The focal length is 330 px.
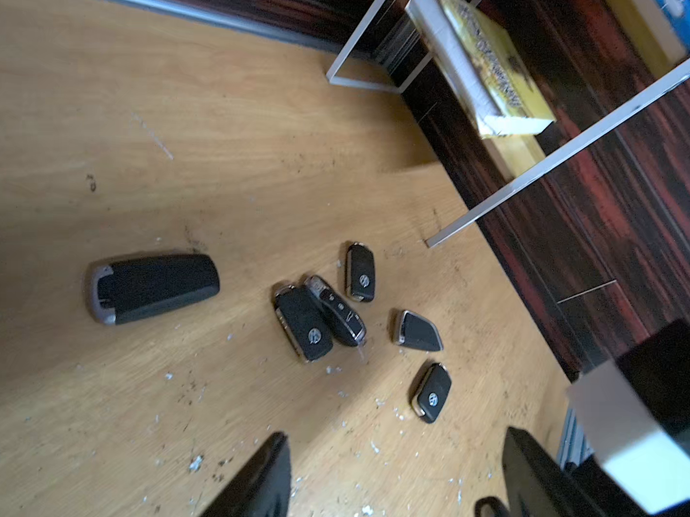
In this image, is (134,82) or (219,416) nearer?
(219,416)

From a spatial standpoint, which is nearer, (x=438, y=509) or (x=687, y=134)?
(x=438, y=509)

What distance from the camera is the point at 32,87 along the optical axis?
0.932ft

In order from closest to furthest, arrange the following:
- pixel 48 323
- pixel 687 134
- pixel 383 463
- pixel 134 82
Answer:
pixel 48 323 → pixel 383 463 → pixel 134 82 → pixel 687 134

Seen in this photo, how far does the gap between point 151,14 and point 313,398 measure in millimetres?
405

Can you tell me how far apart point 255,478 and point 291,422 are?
217 millimetres

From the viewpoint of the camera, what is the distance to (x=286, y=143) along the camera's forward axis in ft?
1.359

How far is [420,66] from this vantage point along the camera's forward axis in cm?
62.8

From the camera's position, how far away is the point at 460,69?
1.146 feet

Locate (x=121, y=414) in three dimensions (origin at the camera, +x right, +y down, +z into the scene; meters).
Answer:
(-0.137, 0.092, 0.228)

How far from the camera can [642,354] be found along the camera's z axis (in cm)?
9.1

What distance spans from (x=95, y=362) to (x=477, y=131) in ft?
1.271

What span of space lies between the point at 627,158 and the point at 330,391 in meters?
0.556

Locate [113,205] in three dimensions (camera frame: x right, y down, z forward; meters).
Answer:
(-0.171, -0.037, 0.277)

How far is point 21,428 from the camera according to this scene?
205 millimetres

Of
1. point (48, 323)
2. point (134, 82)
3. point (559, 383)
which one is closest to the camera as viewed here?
point (48, 323)

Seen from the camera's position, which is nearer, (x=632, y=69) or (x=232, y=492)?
(x=232, y=492)

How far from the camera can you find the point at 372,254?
0.393 meters

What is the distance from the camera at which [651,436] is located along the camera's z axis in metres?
0.080

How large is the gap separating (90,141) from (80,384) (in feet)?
0.569

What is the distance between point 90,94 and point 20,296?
16.8 cm

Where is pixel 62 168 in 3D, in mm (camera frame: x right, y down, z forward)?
(-200, -61, 270)

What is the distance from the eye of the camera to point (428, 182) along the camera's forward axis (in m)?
0.585
